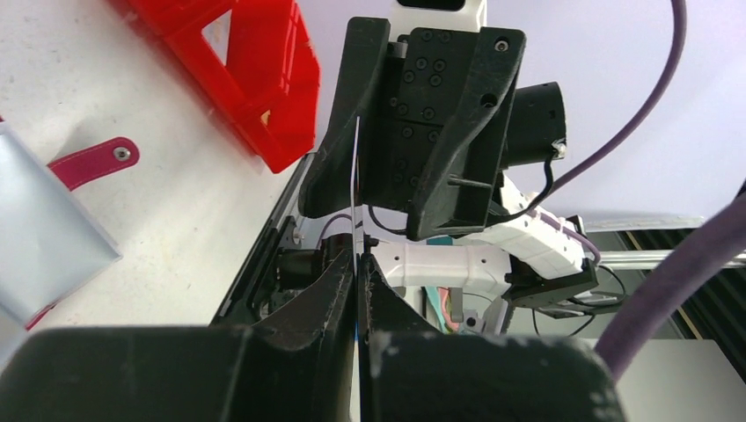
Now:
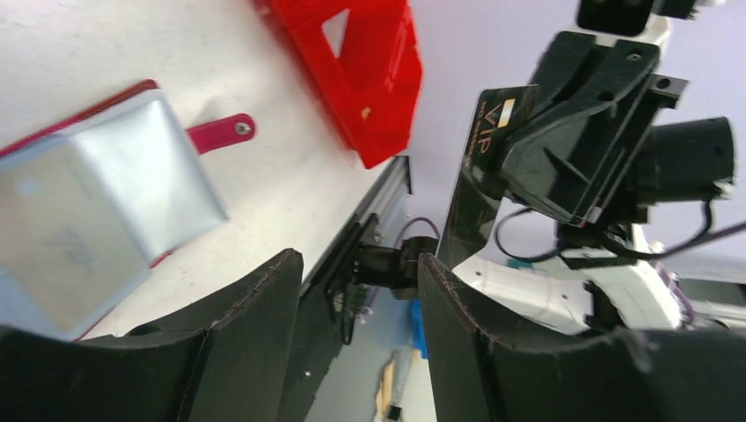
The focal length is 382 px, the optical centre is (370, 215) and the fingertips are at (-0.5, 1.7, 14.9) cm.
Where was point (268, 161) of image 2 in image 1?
[162, 182]
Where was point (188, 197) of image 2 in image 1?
[64, 242]
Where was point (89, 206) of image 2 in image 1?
out of view
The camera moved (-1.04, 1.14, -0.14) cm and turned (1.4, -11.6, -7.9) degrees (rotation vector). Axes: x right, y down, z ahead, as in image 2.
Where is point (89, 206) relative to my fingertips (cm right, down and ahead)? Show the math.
Match in image 1: out of view, so can't triangulate
Estimated depth ≈ 20.3 cm
Right of the camera ≈ -15.2 cm
Down from the camera ≈ -0.5 cm
From the fingertips = (right, down, depth) - fingertips = (-15.2, -0.5, 20.3) - (-0.5, 1.7, 14.9) = (-14.7, -2.2, 5.4) cm
Between the fingers? no
